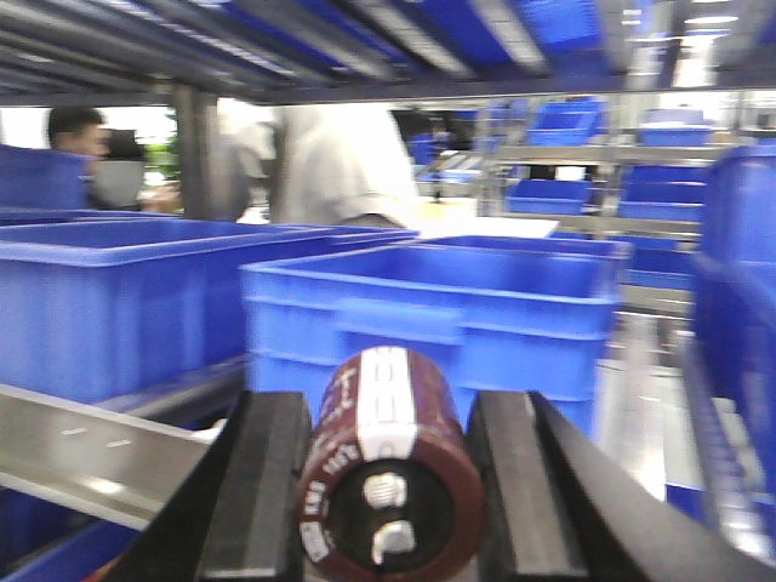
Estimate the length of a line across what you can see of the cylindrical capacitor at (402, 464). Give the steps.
Physical size ≈ 2.8 cm
Edges: (306, 464), (472, 464)
Size in pixels = 472 - 306 = 166 px
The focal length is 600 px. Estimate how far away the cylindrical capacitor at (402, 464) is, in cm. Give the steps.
Depth = focal length · physical size / size in pixels = 600 · 2.8 / 166 = 10.1 cm
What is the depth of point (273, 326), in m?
0.526
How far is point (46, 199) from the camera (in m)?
1.376
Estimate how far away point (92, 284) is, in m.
0.587
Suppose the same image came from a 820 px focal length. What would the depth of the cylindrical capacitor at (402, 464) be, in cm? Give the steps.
Depth = focal length · physical size / size in pixels = 820 · 2.8 / 166 = 13.8 cm
